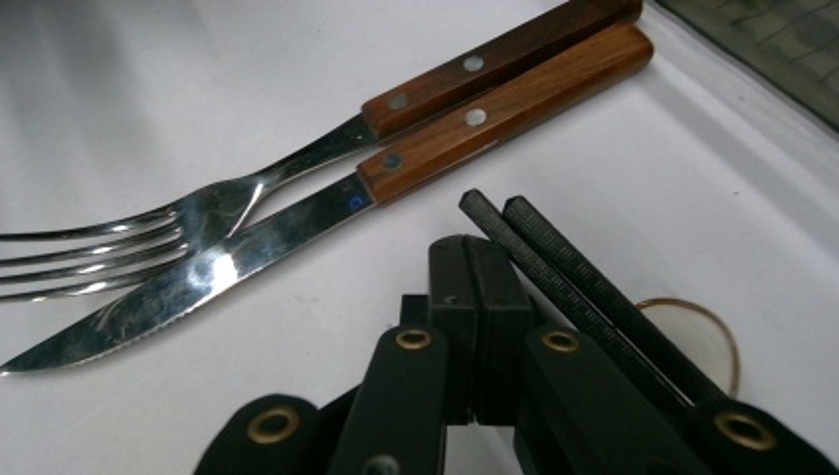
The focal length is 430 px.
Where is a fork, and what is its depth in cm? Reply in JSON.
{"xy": [131, 246], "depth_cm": 12.5}
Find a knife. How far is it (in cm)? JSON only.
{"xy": [610, 56], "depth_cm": 12.8}
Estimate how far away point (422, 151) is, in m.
0.120
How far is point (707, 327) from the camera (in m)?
0.102
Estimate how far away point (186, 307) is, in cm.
11.3
